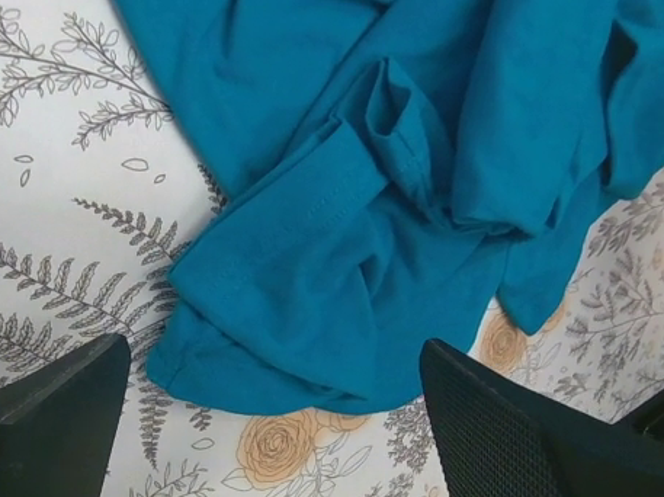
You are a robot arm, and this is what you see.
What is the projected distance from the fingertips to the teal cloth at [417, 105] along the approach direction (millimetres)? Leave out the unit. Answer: 97
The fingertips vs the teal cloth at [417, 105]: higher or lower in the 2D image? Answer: lower
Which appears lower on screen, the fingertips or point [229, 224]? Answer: the fingertips
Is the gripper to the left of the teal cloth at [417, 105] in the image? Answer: yes
